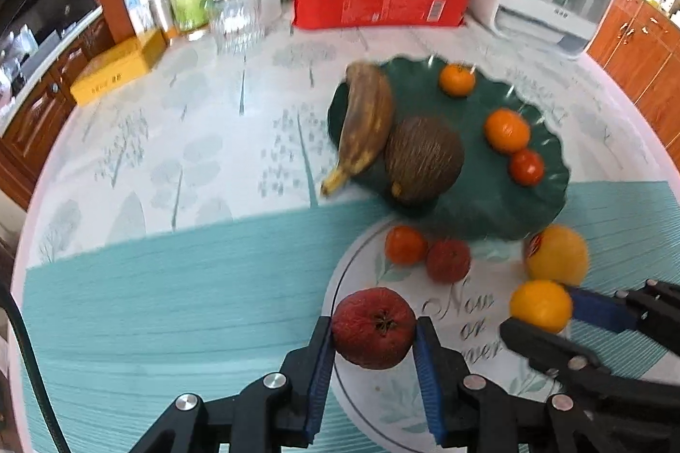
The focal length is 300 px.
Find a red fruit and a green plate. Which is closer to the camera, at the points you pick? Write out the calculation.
Red fruit: pixel (372, 323), depth: about 10.5 cm
Green plate: pixel (485, 204), depth: about 24.0 cm
Compare the depths: 10.5 < 24.0
Closer: red fruit
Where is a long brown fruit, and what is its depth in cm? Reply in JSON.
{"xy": [367, 125], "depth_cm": 19.5}
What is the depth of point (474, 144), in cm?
26.6
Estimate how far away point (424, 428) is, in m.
0.175
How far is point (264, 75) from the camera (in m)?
0.302
